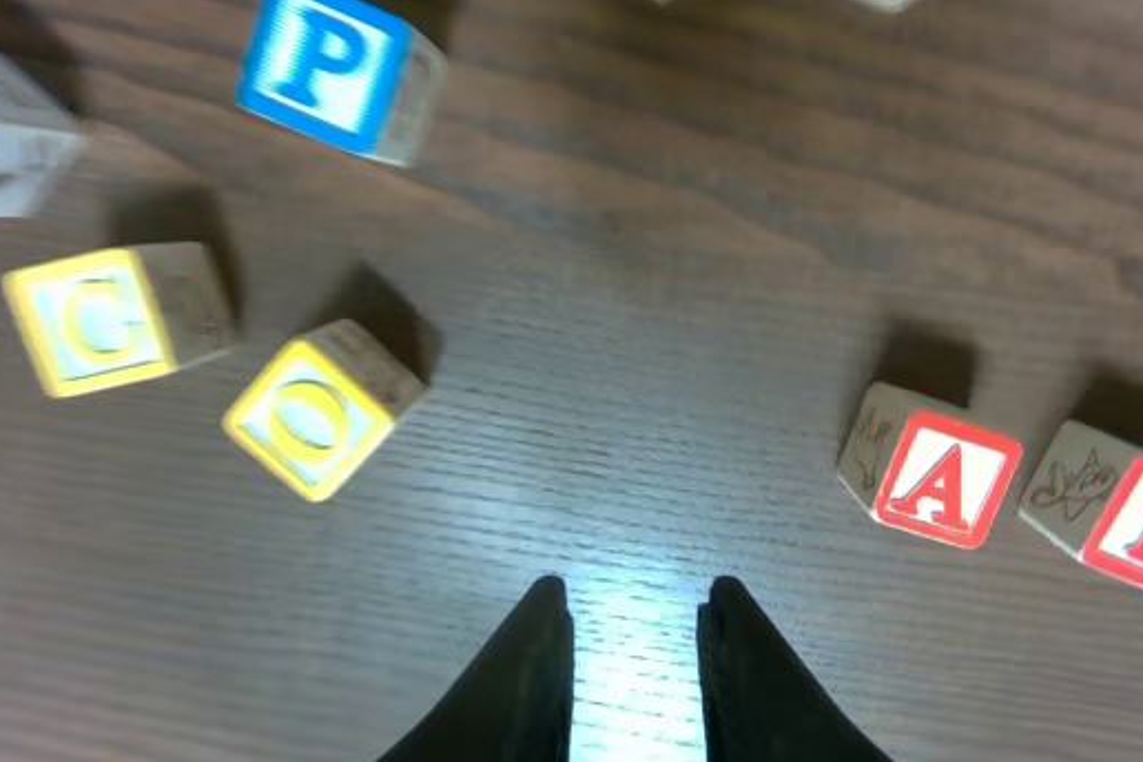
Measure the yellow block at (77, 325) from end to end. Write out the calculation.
Real size ≈ 3.2 cm
Edges: (23, 339), (158, 305)
Apparent size = √((158 - 23)² + (339 - 305)²) = 139 px
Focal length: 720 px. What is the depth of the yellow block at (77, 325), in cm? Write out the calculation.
Distance from the camera = focal length · real size / apparent size = 720 · 3.2 / 139 = 16.6 cm
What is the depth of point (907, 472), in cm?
17.1
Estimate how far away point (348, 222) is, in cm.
18.8
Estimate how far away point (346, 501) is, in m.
0.20
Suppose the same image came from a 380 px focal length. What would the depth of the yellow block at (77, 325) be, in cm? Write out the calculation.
Distance from the camera = focal length · real size / apparent size = 380 · 3.2 / 139 = 8.7 cm
